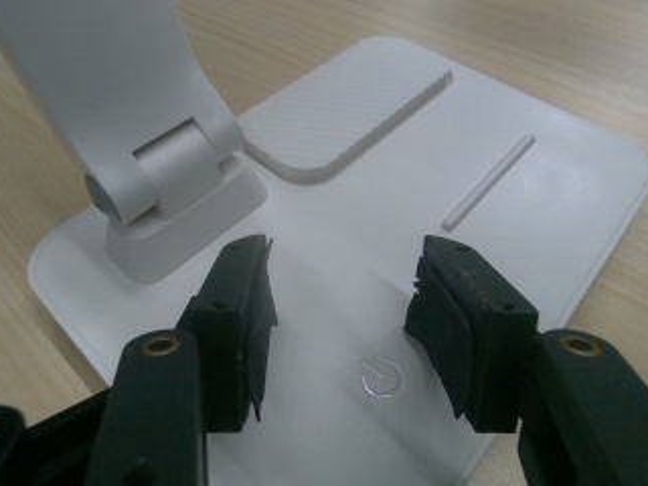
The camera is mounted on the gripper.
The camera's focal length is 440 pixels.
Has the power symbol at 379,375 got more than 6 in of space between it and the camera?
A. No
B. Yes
A.
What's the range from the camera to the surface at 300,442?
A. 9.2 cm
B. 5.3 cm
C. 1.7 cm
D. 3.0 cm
A.
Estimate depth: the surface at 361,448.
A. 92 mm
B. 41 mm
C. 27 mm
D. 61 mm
A.
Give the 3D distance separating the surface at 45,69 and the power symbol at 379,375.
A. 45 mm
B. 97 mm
B.
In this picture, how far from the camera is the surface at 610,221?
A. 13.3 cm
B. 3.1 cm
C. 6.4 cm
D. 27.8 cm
A.
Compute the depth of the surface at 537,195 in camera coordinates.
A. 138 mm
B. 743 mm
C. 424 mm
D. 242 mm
A.
